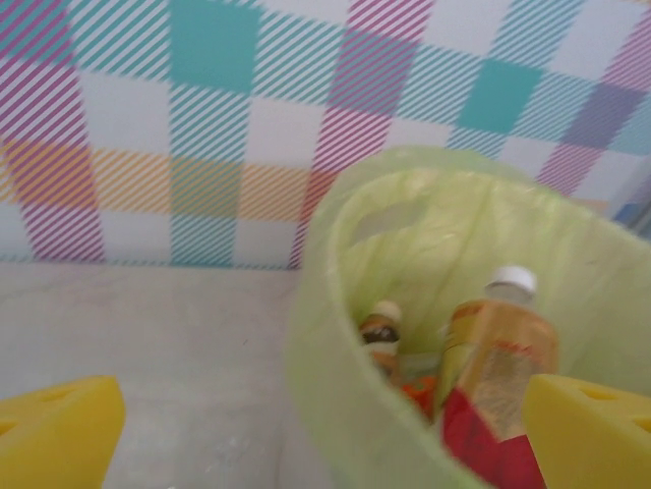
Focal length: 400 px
Suppose a robot must pull the cap at [519, 275], not push it, so it lines up with the image centre. Which side of the cap at [519, 275] should the gripper hold, right or left? -> left
Is 'go right' good advice for getting the gripper to the cap at [519, 275], judging by the camera view? -> yes
